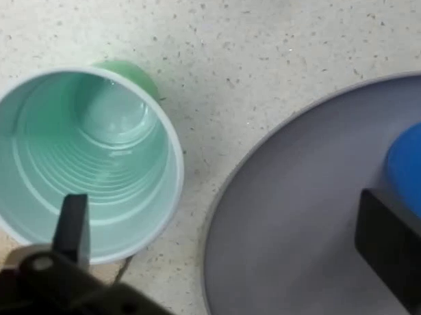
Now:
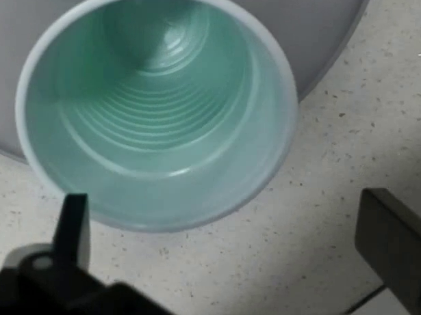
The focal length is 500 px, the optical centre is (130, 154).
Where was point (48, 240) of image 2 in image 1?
out of view
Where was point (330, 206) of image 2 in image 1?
out of view
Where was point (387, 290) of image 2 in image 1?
out of view
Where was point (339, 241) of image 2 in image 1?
out of view
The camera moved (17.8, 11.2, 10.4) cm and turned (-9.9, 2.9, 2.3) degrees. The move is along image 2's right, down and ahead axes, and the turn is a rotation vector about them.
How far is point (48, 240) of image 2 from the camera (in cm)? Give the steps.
Same point in image 1: out of view, so can't triangulate
Estimated depth: about 35.3 cm
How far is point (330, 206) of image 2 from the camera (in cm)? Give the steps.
Same point in image 1: out of view, so can't triangulate
Estimated depth: about 32.6 cm
